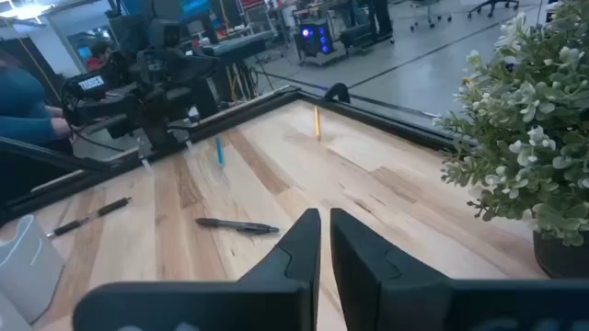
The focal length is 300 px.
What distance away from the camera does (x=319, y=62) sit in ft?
15.948

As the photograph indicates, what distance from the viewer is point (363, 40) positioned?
4.720 m

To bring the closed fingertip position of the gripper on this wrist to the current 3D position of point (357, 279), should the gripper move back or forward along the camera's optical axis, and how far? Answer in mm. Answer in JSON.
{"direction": "back", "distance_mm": 38}

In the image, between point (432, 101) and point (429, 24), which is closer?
point (432, 101)

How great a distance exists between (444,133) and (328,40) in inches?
180.45

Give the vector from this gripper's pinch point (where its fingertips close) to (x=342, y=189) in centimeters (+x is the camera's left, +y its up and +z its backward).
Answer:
(-5.4, -1.2, -29.5)

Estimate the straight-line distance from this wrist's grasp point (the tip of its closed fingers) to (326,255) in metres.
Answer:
0.015

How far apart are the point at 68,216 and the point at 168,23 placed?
0.418 metres

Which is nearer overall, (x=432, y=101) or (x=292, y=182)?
(x=292, y=182)

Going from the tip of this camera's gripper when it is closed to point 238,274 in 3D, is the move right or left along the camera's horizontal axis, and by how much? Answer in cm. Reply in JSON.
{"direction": "left", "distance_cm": 7.2}

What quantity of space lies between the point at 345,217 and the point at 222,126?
27.50 inches

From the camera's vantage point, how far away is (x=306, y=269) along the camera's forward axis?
63mm

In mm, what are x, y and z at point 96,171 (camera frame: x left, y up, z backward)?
(447, -9, -667)

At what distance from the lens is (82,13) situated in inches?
147.87

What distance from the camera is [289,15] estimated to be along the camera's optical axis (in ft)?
16.395

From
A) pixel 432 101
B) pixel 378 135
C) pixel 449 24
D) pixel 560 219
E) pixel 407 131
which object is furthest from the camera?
pixel 449 24

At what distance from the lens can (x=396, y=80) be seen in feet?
11.248

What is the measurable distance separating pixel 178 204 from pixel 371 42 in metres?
4.941

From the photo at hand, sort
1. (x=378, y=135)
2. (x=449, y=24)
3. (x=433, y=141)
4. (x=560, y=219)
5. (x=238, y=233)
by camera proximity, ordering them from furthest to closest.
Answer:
(x=449, y=24)
(x=378, y=135)
(x=433, y=141)
(x=238, y=233)
(x=560, y=219)

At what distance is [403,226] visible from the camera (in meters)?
0.318

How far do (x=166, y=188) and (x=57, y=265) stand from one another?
0.639 feet

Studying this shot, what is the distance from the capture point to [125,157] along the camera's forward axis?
2.377 ft

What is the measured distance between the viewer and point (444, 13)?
5.183 metres

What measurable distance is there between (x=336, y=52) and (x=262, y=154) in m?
4.547

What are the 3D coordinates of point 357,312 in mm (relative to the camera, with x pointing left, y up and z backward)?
(-15, -35, -72)

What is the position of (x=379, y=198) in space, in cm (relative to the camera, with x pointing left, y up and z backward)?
(-10.5, -3.8, -37.0)

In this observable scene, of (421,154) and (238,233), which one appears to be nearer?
(238,233)
